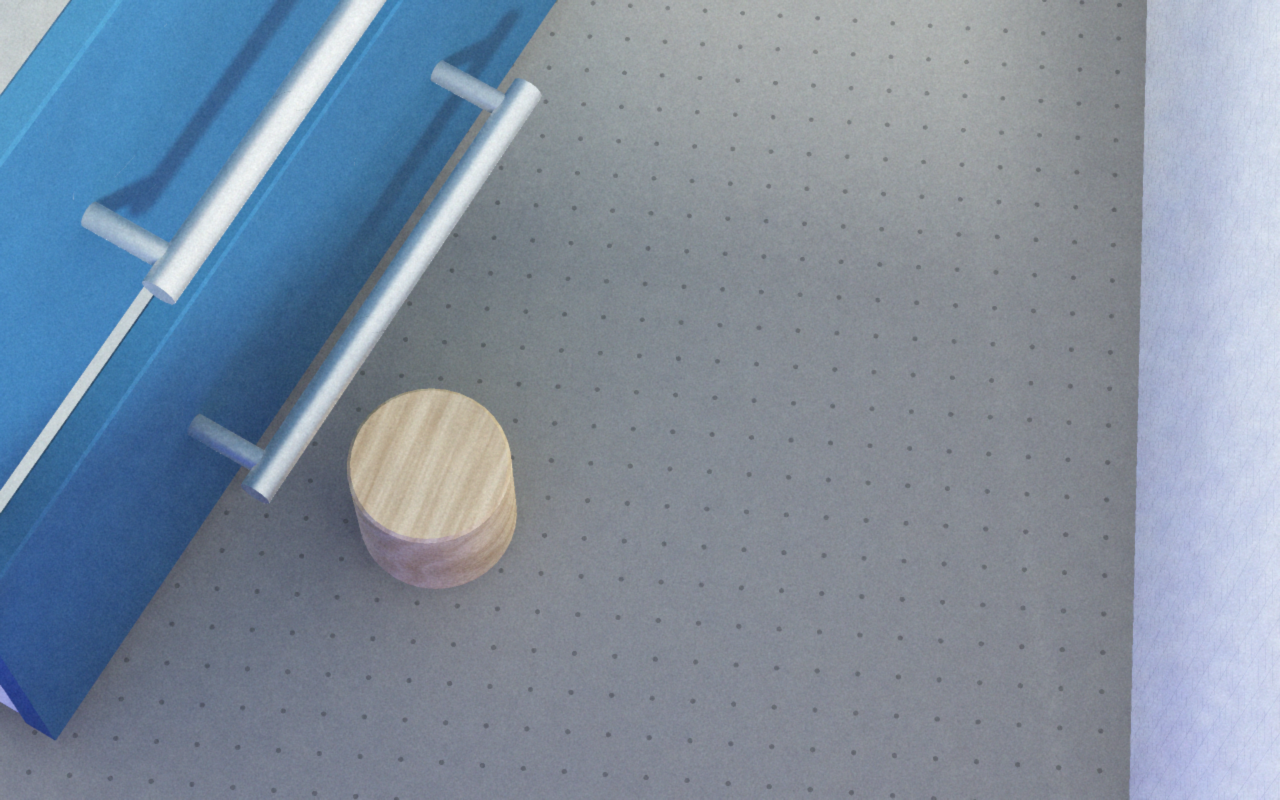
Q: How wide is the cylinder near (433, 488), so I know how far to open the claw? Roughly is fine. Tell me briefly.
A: It measures about 53 millimeters.
